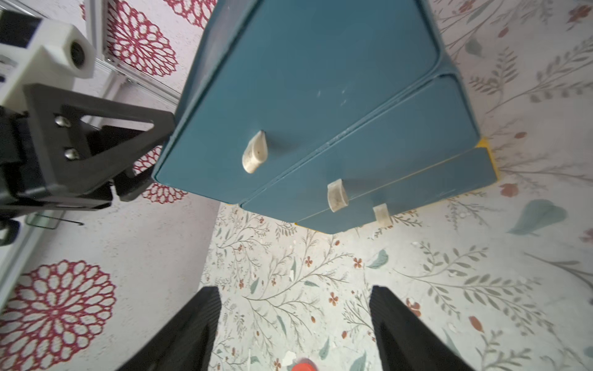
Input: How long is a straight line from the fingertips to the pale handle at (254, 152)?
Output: 72 millimetres
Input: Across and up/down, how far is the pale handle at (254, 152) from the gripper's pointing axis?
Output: left: 23 millimetres and up: 50 millimetres
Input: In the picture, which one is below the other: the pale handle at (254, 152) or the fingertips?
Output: the fingertips
